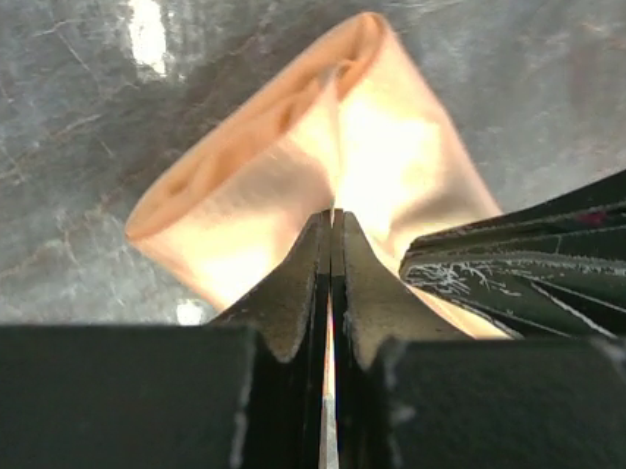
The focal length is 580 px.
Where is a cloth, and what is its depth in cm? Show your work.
Pixel: (348, 131)
Edges: (176, 276), (440, 104)
Apparent size = √((440 - 176)² + (276 - 104)²) = 315 px
Real size ≈ 9.4 cm
Depth = focal length · real size / apparent size = 580 · 9.4 / 315 = 17.3 cm
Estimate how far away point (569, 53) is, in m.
0.234
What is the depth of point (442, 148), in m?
0.188
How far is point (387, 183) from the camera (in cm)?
18.0
